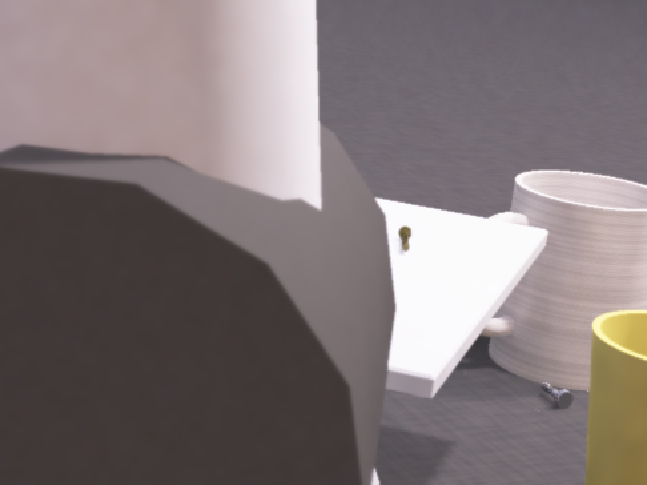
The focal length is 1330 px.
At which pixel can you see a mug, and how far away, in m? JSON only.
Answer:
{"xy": [577, 269], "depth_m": 0.672}

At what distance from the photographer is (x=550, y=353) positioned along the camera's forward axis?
0.686 meters

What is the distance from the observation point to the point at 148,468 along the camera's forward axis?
8.58 inches

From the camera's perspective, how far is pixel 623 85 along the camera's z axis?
1857mm

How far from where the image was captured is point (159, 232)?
0.680ft

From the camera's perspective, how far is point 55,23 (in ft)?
0.714

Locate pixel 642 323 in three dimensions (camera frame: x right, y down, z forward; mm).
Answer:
(132, 33, 548)

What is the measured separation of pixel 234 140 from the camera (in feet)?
0.763

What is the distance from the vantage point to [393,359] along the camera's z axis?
0.399m

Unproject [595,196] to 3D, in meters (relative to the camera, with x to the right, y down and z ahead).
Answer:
(0.152, -0.026, 0.741)

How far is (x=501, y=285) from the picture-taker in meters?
0.486

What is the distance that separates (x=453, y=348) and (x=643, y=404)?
118 millimetres
